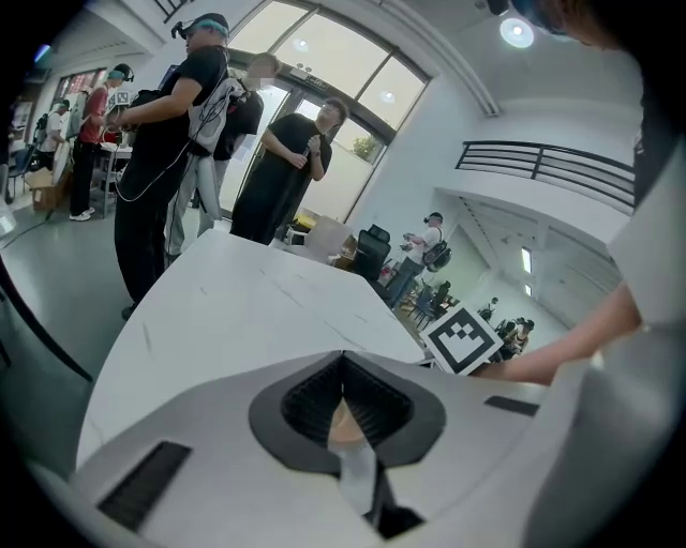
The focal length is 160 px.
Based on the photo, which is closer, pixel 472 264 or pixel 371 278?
pixel 371 278

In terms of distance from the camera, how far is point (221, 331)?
0.735 ft

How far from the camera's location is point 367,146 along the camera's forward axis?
2446 mm

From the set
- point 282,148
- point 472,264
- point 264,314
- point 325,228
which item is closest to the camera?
point 264,314

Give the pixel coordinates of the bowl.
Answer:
(344, 427)

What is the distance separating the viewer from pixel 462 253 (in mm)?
3915

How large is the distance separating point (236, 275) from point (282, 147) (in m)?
1.04

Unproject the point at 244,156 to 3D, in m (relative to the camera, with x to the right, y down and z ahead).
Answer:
(-1.541, -1.846, 2.019)

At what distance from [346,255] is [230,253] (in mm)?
1947

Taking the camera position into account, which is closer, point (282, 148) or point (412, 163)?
point (282, 148)

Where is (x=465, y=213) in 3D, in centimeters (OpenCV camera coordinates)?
(302.1, -144.3, 325.9)

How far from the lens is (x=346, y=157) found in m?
2.48

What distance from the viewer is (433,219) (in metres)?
2.12

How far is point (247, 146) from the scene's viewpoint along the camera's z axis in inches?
76.60

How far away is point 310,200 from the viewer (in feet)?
8.81

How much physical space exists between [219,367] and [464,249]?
5.22 m

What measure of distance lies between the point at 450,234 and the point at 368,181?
2.41 m

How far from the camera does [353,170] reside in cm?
260.9
